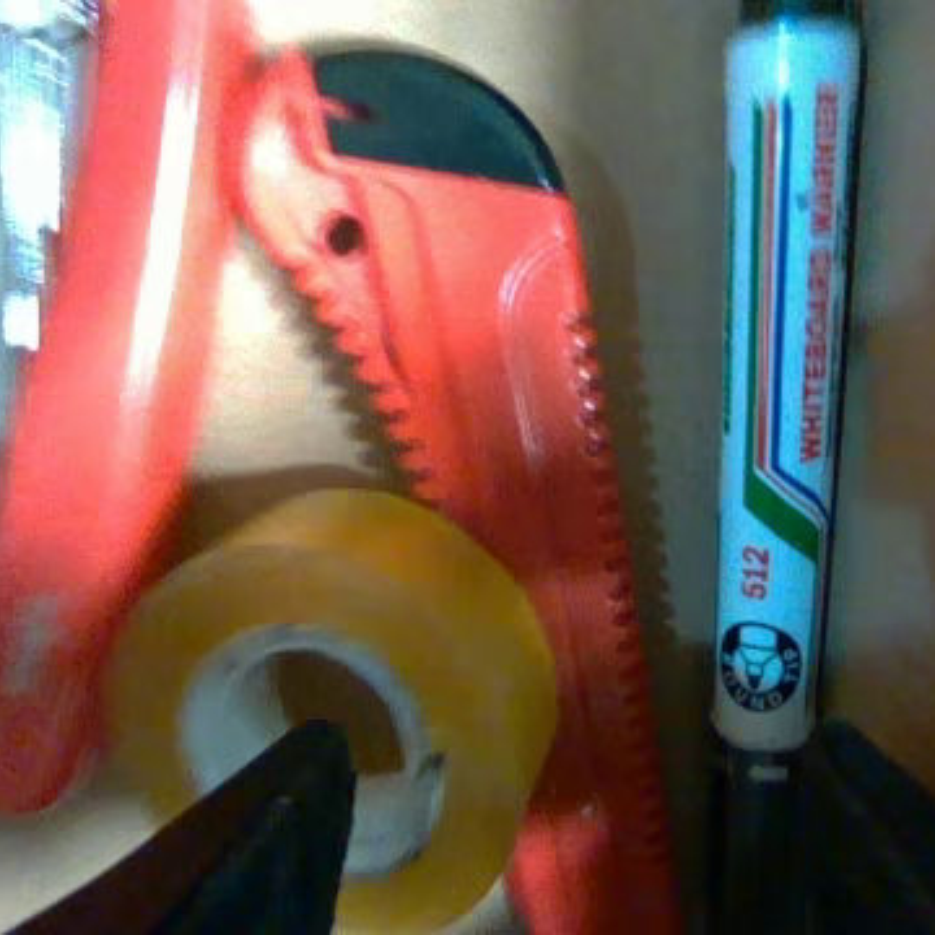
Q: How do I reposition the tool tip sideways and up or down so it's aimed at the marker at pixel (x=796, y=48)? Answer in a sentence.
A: Aiming the tool tip at the marker without moving forward requires 28 mm to the right and 73 mm up.
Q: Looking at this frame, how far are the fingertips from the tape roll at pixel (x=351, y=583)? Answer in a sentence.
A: The tape roll is located 31 mm from the end effector's fingertips.
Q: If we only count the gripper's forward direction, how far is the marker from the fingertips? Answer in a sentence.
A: The fingertips would come level with the marker after a forward move of 37 mm.
